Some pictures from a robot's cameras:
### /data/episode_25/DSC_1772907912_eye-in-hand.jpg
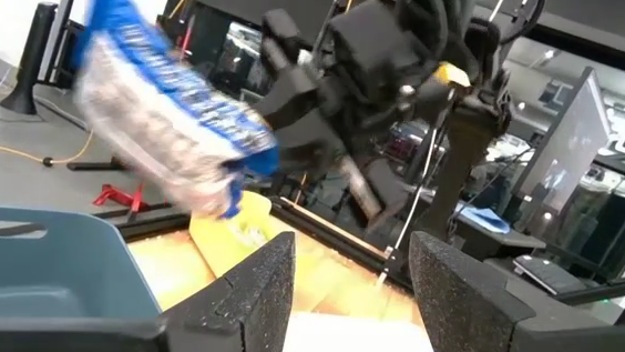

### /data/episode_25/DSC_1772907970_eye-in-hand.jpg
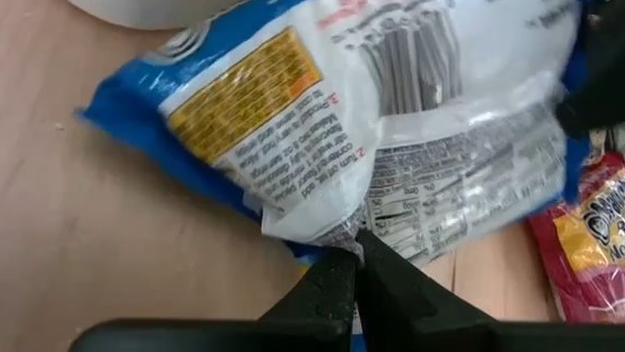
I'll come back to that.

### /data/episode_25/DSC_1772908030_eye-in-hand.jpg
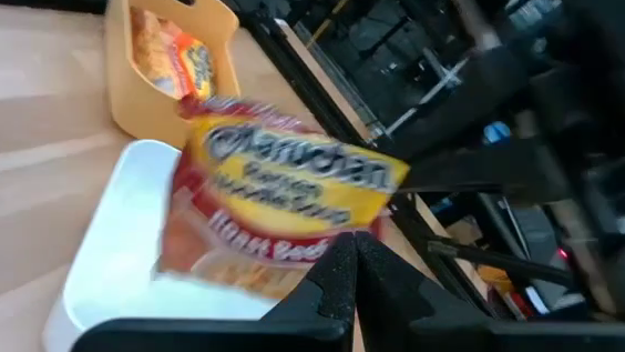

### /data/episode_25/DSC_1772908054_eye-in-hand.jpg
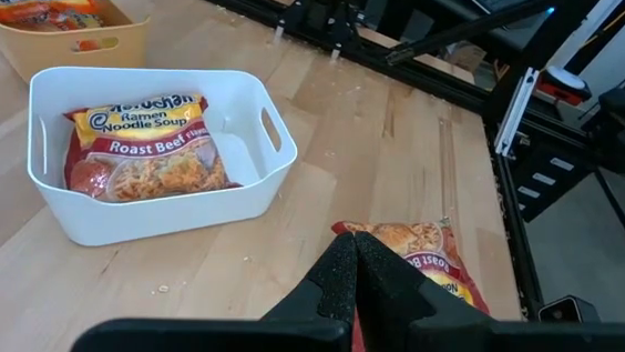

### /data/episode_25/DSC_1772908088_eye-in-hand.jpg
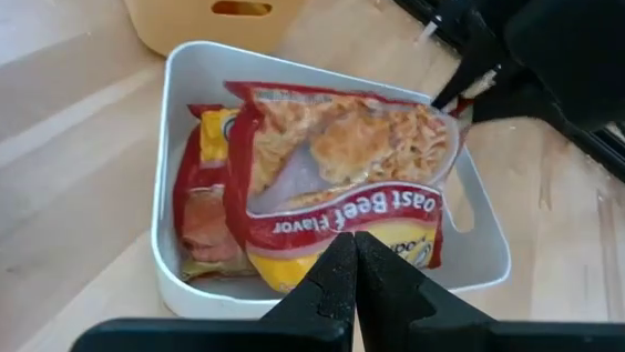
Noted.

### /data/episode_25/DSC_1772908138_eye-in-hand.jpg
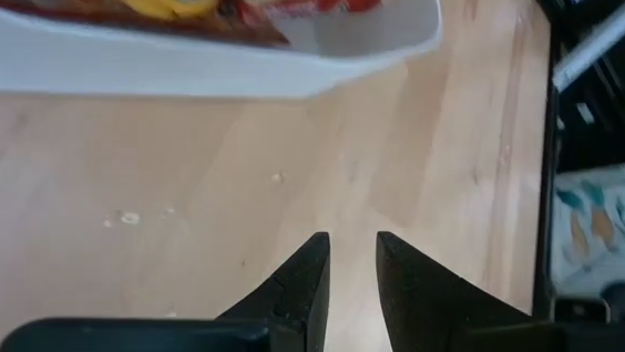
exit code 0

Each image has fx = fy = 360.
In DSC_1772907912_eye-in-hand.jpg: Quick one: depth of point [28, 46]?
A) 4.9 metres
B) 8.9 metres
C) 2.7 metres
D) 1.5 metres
C
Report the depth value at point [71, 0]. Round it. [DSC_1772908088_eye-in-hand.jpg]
0.3 metres
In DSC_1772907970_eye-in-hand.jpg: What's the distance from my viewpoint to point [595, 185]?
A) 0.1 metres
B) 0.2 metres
B
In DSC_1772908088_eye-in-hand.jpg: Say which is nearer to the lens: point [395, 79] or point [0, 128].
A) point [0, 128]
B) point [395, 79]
A
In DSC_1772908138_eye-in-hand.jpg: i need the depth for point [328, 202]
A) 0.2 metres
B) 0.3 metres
A
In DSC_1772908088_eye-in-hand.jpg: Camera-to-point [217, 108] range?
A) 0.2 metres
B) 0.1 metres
A
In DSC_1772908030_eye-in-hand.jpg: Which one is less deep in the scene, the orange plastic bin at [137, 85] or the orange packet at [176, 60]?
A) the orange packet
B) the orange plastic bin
B
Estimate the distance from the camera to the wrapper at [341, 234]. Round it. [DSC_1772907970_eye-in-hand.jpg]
0.1 metres
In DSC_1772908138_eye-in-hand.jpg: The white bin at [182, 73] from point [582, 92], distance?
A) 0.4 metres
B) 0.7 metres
B
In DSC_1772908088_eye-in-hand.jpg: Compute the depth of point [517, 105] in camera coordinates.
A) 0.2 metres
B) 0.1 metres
A
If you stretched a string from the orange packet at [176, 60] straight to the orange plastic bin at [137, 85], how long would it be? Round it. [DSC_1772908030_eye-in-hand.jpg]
0.1 metres
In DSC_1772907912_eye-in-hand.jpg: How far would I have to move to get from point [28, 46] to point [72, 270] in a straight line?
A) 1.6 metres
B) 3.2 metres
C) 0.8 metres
B
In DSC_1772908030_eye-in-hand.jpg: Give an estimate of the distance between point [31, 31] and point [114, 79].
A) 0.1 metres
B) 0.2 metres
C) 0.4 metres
A
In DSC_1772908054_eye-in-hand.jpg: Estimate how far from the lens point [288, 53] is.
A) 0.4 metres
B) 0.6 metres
B
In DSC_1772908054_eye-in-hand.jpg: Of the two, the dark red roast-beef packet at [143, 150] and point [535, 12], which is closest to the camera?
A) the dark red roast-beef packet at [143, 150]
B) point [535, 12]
A
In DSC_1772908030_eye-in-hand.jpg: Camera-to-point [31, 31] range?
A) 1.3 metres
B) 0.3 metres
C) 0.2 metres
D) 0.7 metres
B
